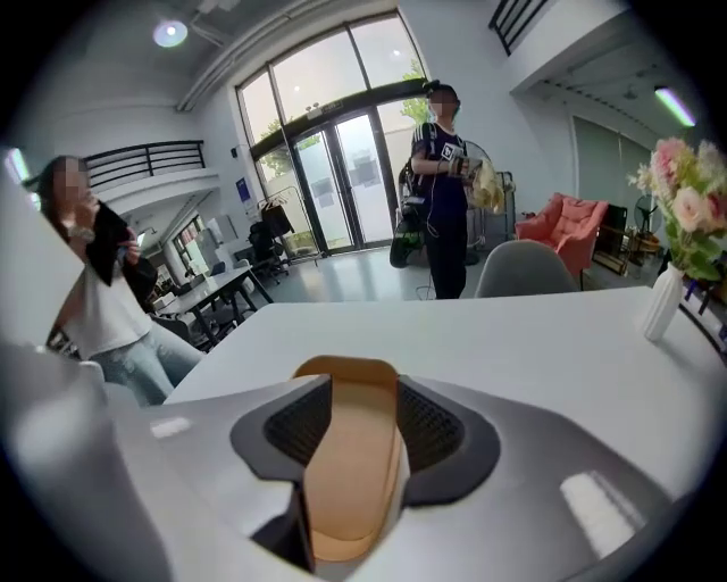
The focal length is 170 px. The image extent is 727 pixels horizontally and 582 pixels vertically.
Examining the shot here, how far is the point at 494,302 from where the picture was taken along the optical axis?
267 millimetres

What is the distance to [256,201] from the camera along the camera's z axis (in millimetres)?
2872

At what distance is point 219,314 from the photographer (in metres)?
1.17

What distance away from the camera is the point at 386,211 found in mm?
2826

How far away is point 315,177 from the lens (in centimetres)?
275.7

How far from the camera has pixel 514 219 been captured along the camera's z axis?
1.89 meters

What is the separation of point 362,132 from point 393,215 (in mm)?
1502

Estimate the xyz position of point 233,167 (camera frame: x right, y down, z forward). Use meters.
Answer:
(-2.652, -2.508, 2.540)

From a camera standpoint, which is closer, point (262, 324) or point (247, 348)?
point (247, 348)

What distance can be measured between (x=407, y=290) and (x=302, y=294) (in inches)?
54.95

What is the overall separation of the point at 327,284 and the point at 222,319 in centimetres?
144.6

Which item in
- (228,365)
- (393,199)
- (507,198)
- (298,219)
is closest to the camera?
(228,365)

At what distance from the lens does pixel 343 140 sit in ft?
7.63

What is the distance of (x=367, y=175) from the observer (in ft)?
8.44

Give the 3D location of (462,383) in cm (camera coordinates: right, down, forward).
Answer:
(11.9, 11.2, 17.4)

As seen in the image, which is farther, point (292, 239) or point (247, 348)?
point (292, 239)

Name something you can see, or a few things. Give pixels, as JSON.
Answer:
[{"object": "tan container", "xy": [348, 479]}]

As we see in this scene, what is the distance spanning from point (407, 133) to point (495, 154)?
1360 millimetres
